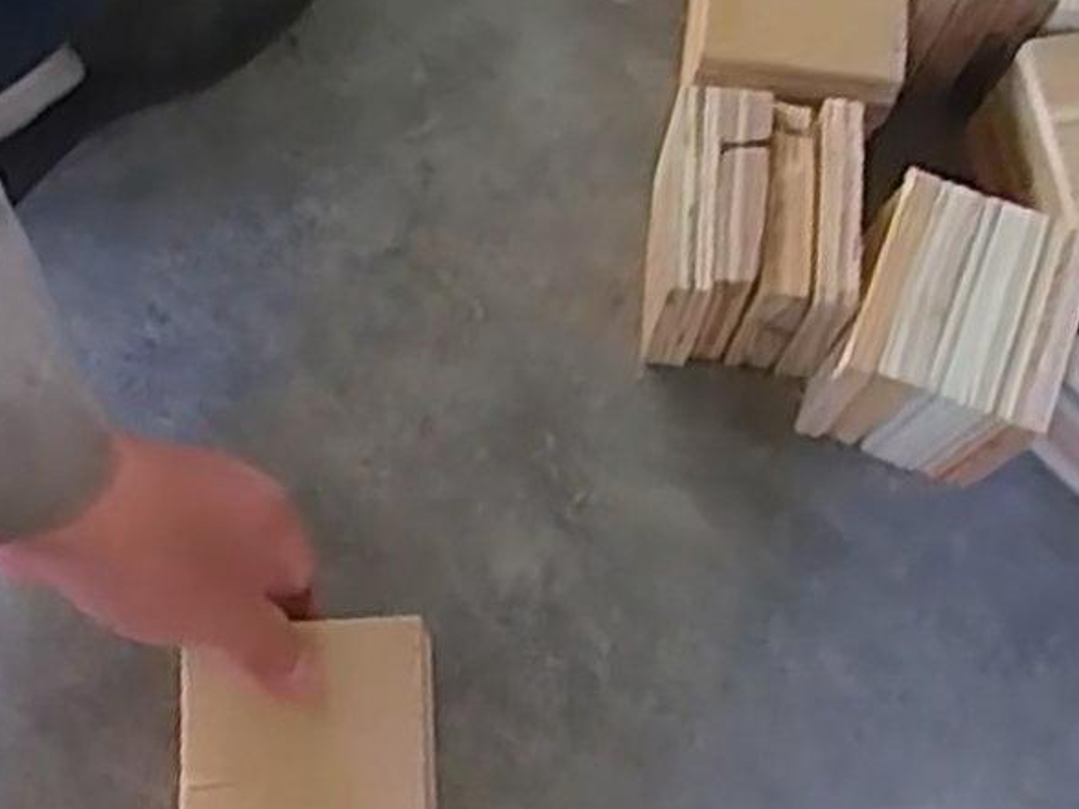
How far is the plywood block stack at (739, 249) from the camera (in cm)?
61.9
